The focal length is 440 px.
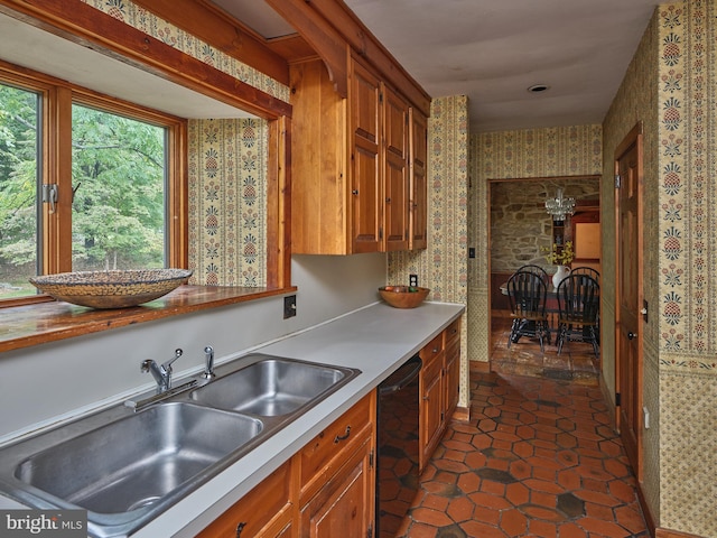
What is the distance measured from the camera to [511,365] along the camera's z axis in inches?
187

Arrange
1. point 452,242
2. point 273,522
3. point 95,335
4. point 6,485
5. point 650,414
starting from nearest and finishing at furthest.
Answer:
1. point 6,485
2. point 273,522
3. point 95,335
4. point 650,414
5. point 452,242

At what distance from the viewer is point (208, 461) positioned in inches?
50.2

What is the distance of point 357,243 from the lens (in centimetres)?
225

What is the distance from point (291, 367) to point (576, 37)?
2226mm

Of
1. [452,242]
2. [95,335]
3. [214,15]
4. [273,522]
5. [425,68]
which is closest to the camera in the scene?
[273,522]

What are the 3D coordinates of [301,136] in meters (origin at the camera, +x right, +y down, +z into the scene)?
(-0.28, -0.67, 2.20)

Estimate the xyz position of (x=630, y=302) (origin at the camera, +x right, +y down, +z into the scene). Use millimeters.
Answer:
(1665, 203, 2680)

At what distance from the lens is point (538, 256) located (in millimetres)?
7387

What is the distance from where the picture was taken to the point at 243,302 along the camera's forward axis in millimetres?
1930

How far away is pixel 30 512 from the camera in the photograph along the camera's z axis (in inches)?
32.1

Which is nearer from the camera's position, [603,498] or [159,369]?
[159,369]

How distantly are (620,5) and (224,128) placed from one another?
6.32 feet

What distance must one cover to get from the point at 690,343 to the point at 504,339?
13.7 ft

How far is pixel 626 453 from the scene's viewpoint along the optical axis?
110 inches

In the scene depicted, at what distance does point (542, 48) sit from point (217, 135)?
1.84 m

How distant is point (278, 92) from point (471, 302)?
3.20 m

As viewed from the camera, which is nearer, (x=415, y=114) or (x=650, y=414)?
(x=650, y=414)

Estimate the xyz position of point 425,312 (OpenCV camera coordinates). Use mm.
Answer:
(469, 303, 3074)

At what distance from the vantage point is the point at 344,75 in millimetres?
2078

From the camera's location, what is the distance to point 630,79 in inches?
106

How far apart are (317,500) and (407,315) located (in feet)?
5.76

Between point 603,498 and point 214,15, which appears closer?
point 214,15
